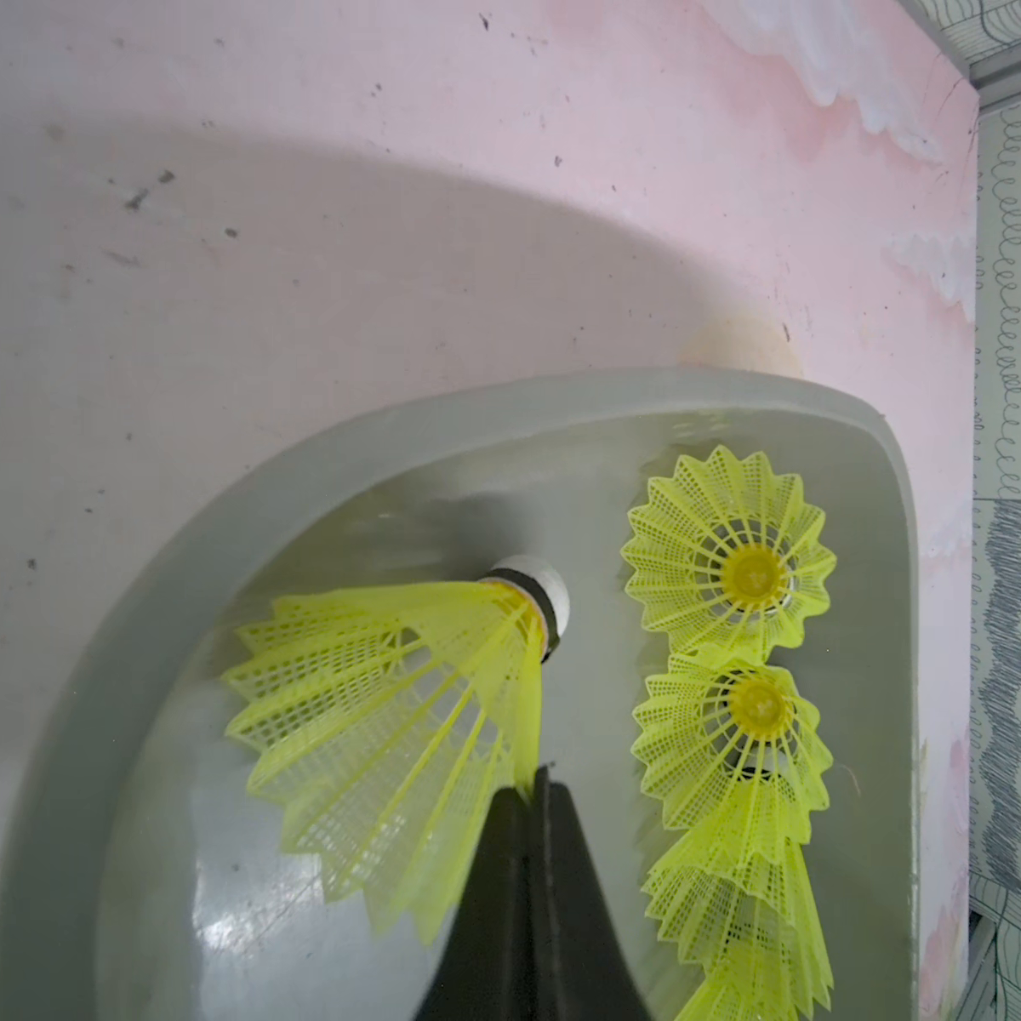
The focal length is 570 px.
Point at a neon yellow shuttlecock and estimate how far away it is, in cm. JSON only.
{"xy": [724, 550], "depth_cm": 19.5}
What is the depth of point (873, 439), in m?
0.182
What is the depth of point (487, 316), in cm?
16.1
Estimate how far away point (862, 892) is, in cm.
23.4
